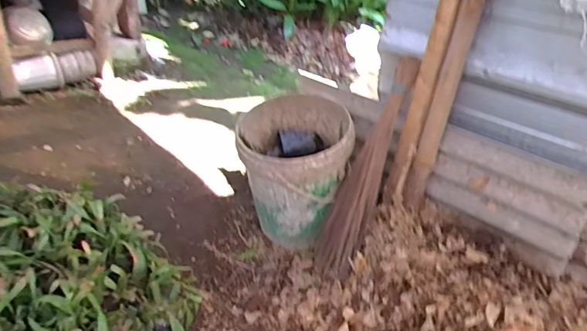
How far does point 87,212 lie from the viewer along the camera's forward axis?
1029 mm

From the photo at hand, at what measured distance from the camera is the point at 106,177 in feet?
4.31

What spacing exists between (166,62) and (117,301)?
145.5 cm

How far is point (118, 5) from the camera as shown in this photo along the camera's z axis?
176.8 cm

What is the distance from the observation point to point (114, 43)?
178.5 cm

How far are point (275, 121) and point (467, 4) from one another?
21.88 inches

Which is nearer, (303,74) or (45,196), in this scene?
(45,196)

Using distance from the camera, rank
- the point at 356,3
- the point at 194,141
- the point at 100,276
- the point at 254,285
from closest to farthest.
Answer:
the point at 100,276, the point at 254,285, the point at 194,141, the point at 356,3

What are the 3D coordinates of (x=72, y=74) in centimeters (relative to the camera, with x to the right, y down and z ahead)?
(-80.5, -33.0, 159.5)

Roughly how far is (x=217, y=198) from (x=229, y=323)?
0.49 m

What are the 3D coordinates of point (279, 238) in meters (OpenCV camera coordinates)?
(-0.037, 0.201, 1.207)

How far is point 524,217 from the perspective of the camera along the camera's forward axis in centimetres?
104.5

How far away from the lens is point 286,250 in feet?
3.98

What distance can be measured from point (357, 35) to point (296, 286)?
74.3 centimetres

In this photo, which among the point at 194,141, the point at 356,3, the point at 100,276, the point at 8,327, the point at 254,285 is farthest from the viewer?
the point at 356,3

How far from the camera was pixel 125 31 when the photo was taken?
1.79 m

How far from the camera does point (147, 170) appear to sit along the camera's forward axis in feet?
4.66

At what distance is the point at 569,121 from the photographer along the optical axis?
927mm

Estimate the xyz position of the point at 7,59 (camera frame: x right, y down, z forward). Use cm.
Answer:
(-94.2, -35.0, 144.4)

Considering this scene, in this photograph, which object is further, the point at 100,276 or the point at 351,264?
the point at 351,264

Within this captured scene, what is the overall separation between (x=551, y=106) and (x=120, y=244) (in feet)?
3.23

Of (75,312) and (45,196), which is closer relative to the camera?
(75,312)

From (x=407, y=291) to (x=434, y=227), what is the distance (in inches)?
11.44
